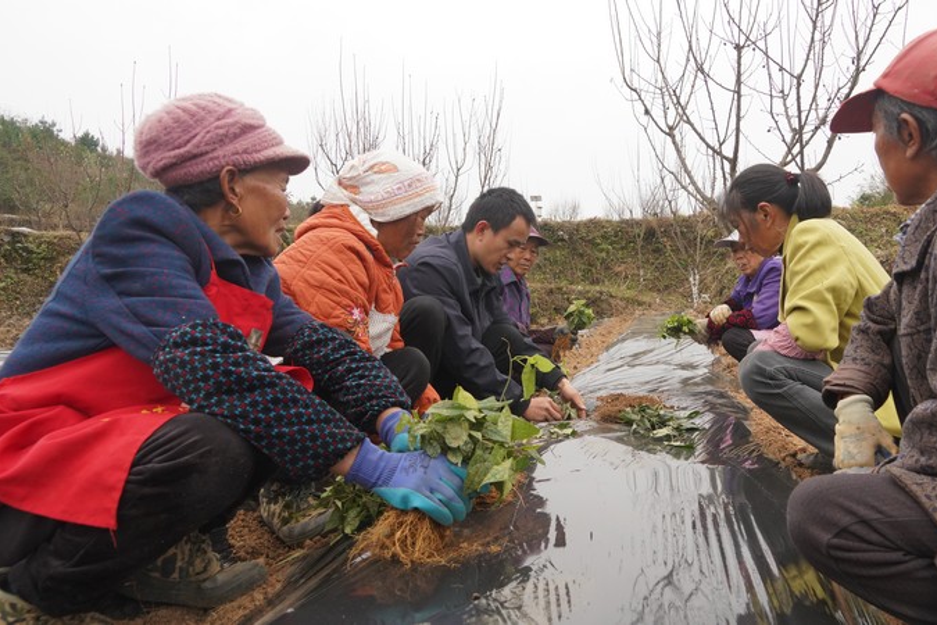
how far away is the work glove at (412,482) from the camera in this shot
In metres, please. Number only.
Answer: 1.082
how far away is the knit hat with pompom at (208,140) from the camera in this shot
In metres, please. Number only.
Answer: 1.087
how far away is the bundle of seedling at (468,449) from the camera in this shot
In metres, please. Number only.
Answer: 1.131
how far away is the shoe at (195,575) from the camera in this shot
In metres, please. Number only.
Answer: 1.014
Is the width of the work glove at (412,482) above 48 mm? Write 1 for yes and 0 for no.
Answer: 1
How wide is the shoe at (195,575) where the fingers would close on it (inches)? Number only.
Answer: 4.0
